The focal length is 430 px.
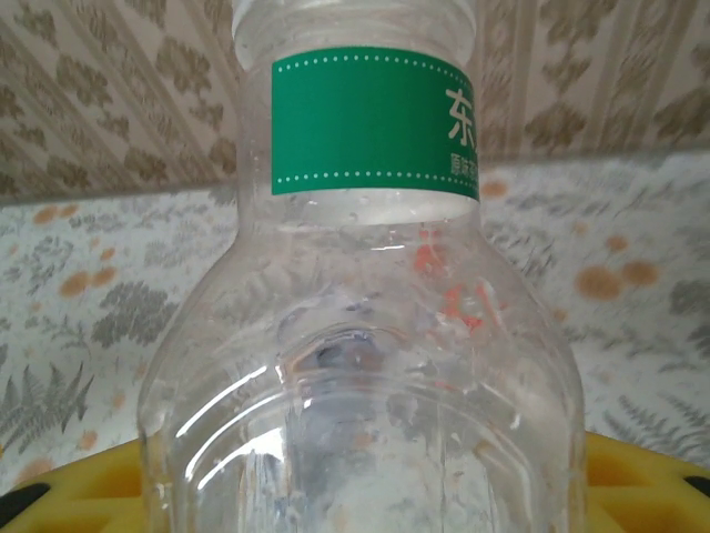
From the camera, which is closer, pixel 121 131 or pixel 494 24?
pixel 494 24

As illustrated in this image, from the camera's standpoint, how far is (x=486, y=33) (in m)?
0.44

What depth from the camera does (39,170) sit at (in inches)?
26.50

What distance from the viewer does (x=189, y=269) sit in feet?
1.74

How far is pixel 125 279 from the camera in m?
0.54

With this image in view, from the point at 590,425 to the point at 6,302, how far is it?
2.259ft

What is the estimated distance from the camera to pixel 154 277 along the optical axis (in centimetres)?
53.5

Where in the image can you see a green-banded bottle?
[366,333]

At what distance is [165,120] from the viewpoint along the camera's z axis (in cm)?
56.8

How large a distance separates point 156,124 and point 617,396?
2.000ft

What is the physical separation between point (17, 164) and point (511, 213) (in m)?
0.73

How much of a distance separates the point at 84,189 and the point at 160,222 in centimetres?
21.1

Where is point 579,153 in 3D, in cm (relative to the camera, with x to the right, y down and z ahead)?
(27.2, -13.8, 52.8)

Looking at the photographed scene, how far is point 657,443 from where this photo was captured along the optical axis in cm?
32.9

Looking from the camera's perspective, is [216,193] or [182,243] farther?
[216,193]

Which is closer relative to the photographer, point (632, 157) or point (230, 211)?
point (632, 157)

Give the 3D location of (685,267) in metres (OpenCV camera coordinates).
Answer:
(0.311, 0.001, 0.407)

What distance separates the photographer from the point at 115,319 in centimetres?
50.8
